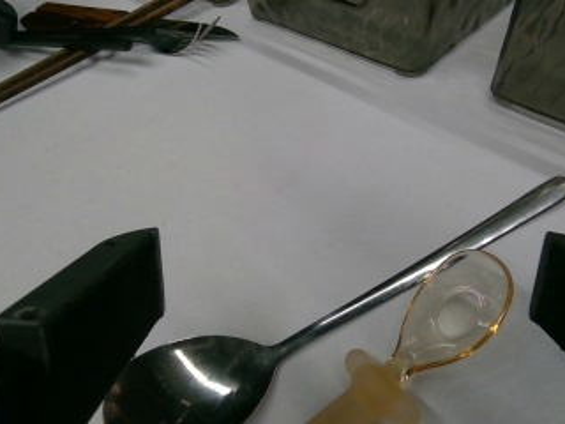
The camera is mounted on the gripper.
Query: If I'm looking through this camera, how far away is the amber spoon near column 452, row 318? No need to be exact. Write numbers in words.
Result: five inches
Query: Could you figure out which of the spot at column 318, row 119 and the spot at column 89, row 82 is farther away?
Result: the spot at column 89, row 82
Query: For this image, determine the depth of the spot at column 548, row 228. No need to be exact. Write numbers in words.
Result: five inches
